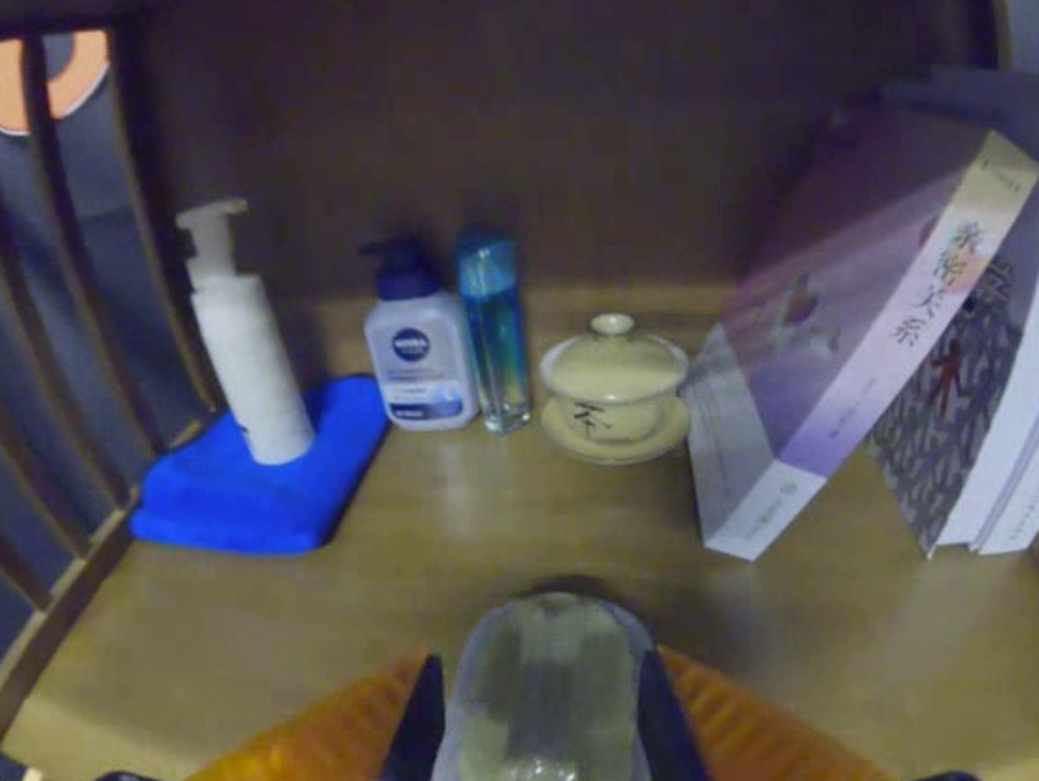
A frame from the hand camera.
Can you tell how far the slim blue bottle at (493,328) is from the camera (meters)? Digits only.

0.339

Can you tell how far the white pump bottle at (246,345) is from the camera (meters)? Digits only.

0.323

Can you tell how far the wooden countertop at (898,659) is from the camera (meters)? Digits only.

0.205

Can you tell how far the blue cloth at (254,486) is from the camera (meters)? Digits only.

0.312

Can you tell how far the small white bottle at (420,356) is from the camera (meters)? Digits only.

0.353

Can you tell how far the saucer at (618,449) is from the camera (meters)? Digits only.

0.332

